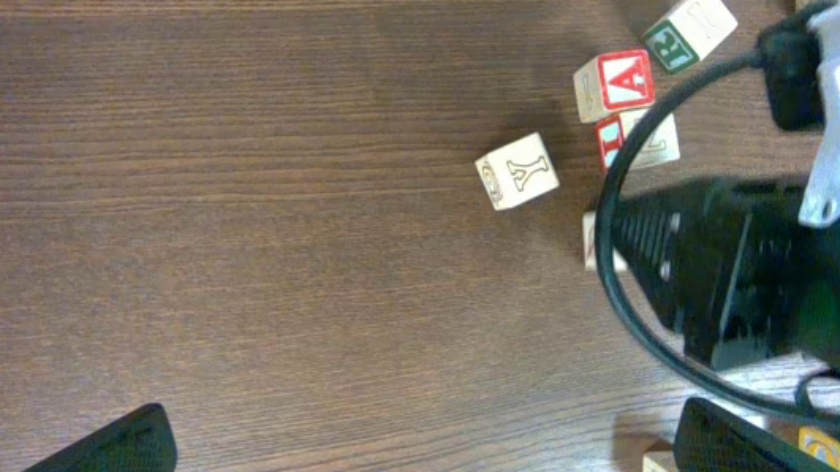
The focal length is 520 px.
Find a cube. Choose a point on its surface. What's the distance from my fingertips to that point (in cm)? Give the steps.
Where the fingertips would meet: at (423, 430), depth ≈ 9.5 cm
Cube: at (685, 35), depth ≈ 27.7 cm
Ahead = object depth - fingertip depth = 27.7 - 9.5 = 18.2 cm
Right of the fingertips ≈ 14.1 cm
Down from the fingertips ≈ -14.9 cm
Total distance = √(ahead² + right² + down²) = √(18.2² + 14.1² + (-14.9)²) = 27.4 cm
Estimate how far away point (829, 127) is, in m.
0.167
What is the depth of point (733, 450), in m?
0.079
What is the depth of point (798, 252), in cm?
17.7
